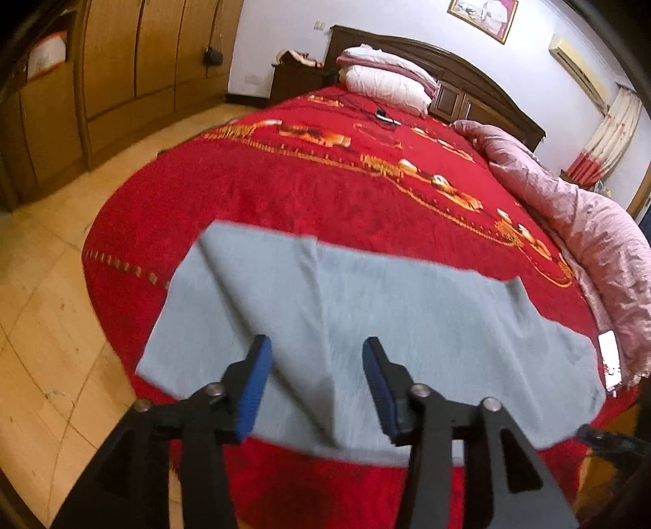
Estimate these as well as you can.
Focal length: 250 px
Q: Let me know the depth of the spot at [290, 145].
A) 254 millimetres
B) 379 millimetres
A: B
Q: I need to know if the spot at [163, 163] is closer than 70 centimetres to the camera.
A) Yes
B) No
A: A
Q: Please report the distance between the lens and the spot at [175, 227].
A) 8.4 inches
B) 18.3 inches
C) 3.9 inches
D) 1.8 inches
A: A
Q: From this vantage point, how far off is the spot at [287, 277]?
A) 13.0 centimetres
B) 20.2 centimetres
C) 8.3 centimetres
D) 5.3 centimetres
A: B
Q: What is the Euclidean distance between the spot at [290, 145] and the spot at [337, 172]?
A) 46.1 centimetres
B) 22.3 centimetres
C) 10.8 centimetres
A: C
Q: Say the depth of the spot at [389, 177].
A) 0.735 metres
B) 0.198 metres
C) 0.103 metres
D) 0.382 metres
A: D
